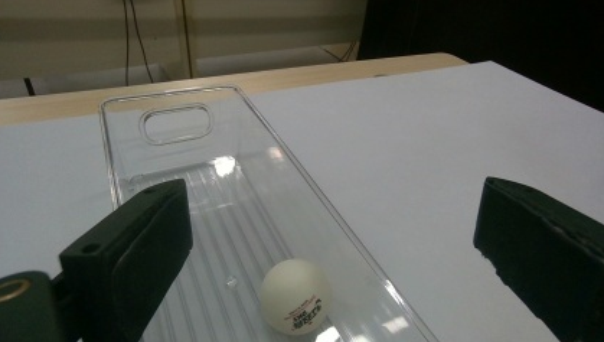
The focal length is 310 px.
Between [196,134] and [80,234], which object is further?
[196,134]

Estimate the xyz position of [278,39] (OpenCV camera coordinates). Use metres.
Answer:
(-0.117, -0.670, 1.598)

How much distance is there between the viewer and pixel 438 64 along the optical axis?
614 mm

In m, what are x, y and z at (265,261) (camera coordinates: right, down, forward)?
(-0.025, 0.064, 0.221)

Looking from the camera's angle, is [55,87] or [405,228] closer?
[405,228]

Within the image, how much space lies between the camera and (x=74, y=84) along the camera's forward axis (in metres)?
1.47

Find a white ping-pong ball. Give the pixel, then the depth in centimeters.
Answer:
[296,296], 16.2 centimeters

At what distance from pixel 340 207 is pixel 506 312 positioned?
0.455 ft

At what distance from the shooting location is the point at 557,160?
370 mm

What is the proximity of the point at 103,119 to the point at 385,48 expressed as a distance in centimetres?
131.7

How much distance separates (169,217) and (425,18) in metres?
1.28

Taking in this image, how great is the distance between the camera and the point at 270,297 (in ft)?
0.55

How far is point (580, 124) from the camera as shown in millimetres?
448

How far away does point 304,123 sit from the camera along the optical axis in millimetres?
361

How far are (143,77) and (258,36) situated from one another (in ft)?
1.94

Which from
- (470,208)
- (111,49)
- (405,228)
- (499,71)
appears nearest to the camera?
(405,228)

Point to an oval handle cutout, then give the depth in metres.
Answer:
[176,123], 0.251 metres

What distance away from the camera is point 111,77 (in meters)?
1.53

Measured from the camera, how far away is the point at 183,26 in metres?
1.33
